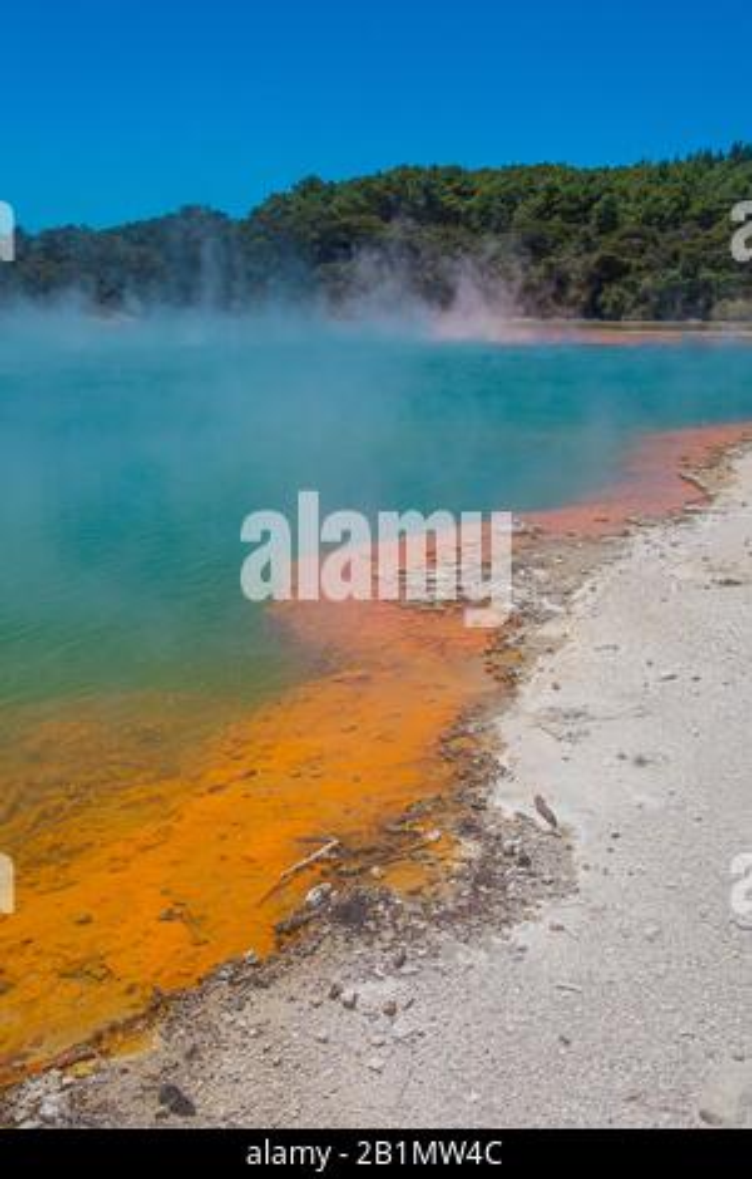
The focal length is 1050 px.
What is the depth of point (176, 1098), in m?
4.766
